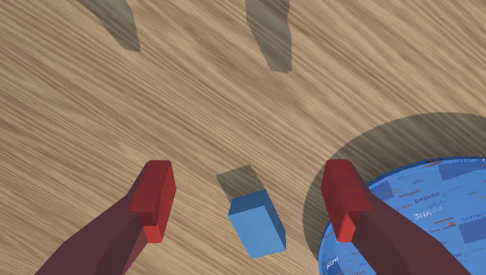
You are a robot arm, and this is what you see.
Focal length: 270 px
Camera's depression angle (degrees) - 66°
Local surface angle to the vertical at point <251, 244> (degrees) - 90°
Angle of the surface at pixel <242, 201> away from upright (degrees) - 0°
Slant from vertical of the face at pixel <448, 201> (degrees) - 90°
